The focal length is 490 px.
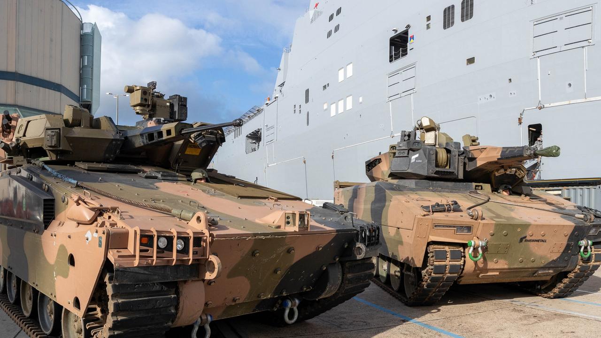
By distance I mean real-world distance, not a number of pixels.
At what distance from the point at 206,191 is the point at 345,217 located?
69.4 inches

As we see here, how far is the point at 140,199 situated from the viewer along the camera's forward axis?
495 cm

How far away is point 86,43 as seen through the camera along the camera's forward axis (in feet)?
75.9

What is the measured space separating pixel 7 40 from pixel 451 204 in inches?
707

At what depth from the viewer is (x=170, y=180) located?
20.7 feet

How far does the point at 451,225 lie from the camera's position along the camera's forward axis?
282 inches

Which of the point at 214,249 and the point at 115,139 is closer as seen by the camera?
the point at 214,249

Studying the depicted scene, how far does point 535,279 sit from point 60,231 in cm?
731

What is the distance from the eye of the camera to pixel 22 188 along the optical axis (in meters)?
5.59

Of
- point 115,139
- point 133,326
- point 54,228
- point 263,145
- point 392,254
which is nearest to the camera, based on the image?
point 133,326

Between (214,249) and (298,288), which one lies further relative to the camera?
(298,288)

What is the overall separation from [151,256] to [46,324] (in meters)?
2.72

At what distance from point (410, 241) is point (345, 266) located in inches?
77.7

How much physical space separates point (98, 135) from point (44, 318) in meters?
2.35

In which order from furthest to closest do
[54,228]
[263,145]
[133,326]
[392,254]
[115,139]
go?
[263,145], [392,254], [115,139], [54,228], [133,326]

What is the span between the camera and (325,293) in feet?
18.2

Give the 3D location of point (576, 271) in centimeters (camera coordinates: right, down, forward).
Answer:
(465, 172, 816)

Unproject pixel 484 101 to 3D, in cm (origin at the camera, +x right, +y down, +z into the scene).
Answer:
(600, -220, 1583)

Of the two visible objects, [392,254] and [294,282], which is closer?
[294,282]

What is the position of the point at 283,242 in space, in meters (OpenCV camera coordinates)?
(-0.17, 0.71, 4.70)

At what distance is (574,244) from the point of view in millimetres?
7910

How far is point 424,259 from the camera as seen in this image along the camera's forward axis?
7445 mm

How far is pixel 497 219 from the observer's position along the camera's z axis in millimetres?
7344
